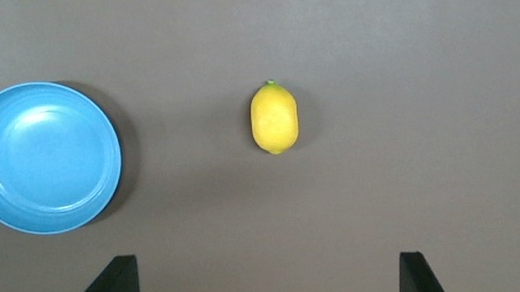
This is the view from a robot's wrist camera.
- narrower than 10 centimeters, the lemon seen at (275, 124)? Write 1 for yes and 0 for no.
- 1
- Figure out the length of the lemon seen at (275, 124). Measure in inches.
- 3.6 inches
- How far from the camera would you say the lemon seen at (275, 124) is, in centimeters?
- 53.4 centimeters
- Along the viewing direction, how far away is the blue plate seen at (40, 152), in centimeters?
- 57.4 centimeters
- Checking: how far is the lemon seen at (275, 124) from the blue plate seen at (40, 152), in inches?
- 12.4 inches
